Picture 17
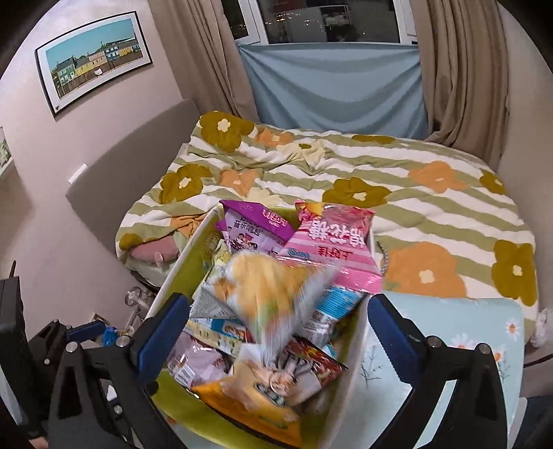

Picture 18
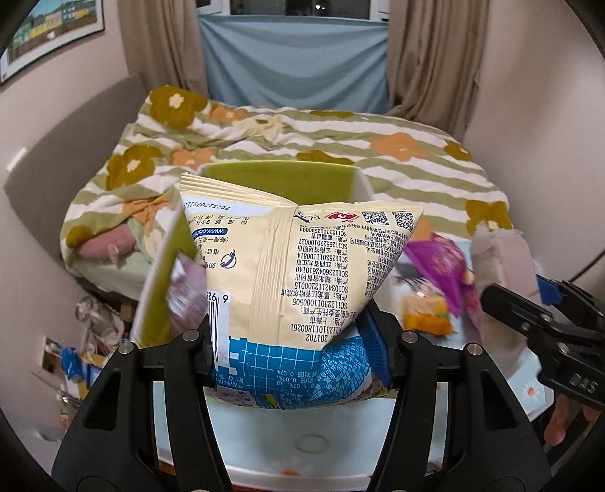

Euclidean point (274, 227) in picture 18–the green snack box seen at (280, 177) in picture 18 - 28.6 cm
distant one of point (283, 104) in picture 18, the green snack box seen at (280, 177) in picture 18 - point (283, 104) in picture 18
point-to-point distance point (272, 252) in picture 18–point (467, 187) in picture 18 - 100.0 cm
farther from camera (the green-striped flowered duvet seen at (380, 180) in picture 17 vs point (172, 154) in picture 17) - point (172, 154) in picture 17
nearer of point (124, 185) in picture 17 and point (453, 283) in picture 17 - point (453, 283) in picture 17
